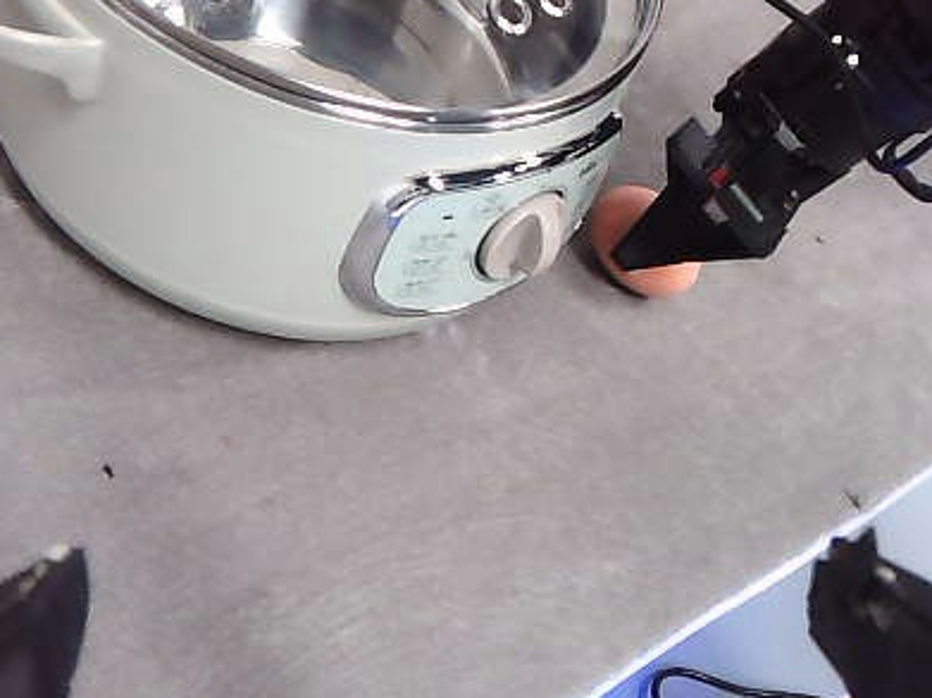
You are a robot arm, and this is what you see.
Would lifting the lid straight up in the picture leave it on the left side of the image?

yes

If the egg seen at (620, 206) drifted to the right in the image, would it gain clearance from the lid?

yes

